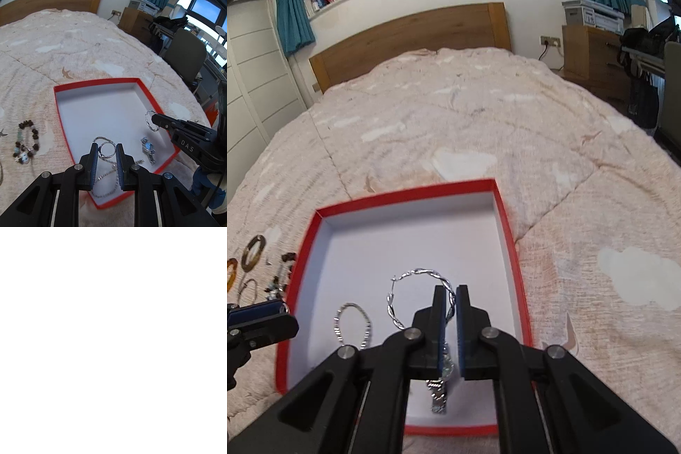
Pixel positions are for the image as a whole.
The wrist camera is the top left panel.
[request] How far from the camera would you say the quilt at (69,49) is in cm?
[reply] I'd say 33.4 centimetres.
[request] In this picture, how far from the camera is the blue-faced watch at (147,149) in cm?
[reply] About 19.7 centimetres.
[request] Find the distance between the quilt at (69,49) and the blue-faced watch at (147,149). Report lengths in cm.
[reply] It's about 41.7 centimetres.
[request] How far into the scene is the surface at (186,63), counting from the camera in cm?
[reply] 76.3 centimetres from the camera.
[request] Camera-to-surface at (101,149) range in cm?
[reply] Its depth is about 17.7 centimetres.
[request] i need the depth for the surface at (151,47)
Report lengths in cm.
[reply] Somewhere near 134.3 centimetres.
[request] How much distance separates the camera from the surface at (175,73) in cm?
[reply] 44.9 centimetres or so.
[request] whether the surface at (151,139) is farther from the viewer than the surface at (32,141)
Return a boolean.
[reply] true
